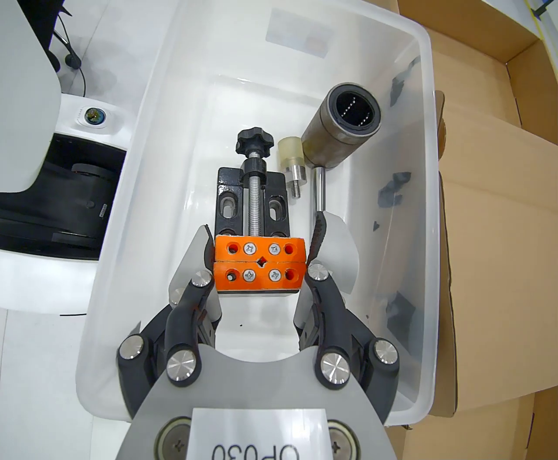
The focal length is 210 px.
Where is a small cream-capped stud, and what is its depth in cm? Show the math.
Location: (292, 158)
Edge pixels: (287, 136), (298, 198)
Size in pixels = sqrt((298 - 287)^2 + (198 - 136)^2) = 63 px
Physical size: about 6.2 cm
Distance = focal length * physical size / size in pixels = 210 * 6.2 / 63 = 20.7 cm
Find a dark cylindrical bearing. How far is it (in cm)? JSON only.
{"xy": [342, 126], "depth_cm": 16.1}
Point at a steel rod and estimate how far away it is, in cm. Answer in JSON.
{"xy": [320, 191], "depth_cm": 22.1}
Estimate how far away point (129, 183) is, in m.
0.115
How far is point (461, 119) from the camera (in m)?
0.199
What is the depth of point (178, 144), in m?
0.213
